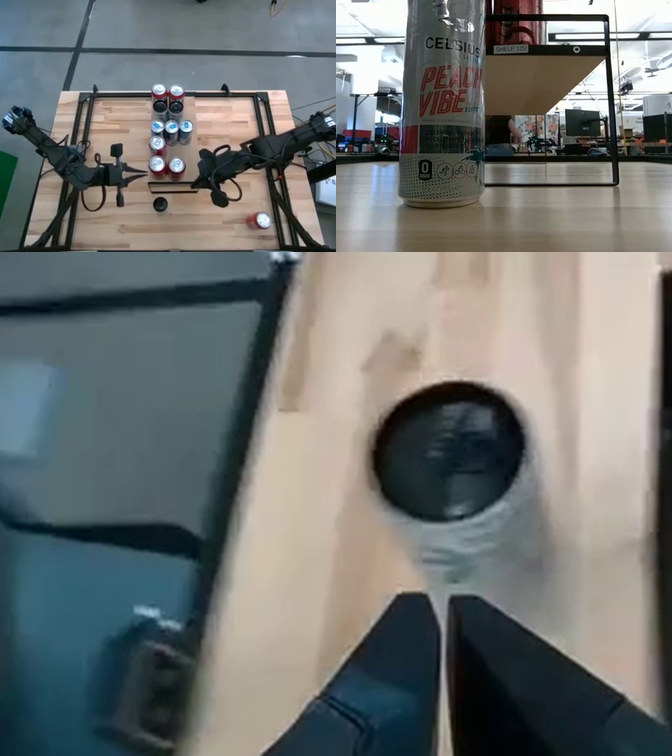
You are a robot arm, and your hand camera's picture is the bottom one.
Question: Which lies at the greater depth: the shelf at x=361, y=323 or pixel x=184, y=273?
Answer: pixel x=184, y=273

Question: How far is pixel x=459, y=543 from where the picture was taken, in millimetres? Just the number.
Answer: 268

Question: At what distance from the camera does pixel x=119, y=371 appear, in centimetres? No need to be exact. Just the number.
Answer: 176

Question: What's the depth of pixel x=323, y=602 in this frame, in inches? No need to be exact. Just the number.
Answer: 17

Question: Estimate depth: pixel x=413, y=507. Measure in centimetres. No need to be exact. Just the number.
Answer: 27

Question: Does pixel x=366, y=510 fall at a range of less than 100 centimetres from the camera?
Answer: Yep

